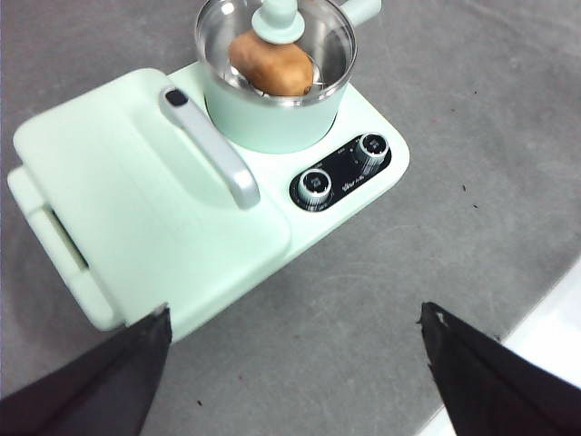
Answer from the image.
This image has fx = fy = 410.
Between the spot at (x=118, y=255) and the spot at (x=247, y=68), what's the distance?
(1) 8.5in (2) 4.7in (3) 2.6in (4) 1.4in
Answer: 1
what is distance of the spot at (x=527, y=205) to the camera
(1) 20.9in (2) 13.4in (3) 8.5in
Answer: 1
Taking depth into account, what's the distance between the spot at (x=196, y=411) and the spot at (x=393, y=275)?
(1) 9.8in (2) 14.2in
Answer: 1
